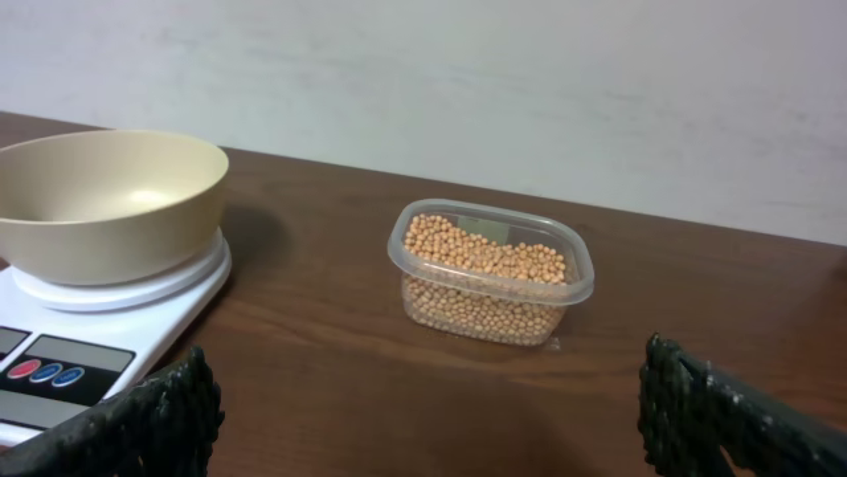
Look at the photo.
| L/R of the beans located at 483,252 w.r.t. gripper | right |
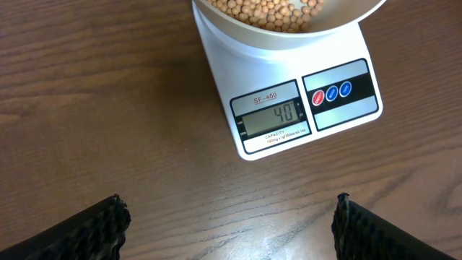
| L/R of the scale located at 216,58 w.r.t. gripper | left |
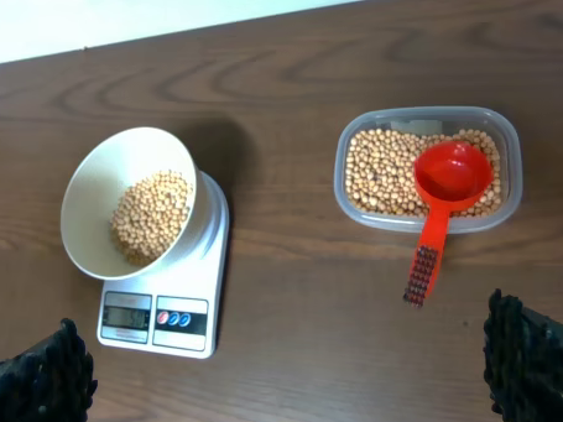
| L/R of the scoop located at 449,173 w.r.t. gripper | right |
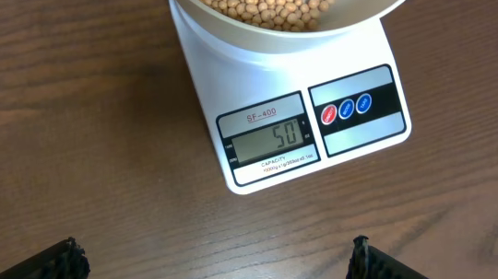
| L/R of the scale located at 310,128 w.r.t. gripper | right |
